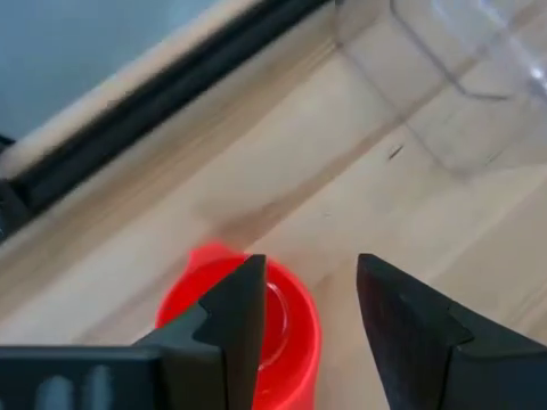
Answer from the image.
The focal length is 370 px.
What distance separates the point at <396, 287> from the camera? 0.082 metres
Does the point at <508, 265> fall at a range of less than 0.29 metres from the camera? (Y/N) Y
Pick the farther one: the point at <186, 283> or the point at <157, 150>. the point at <157, 150>
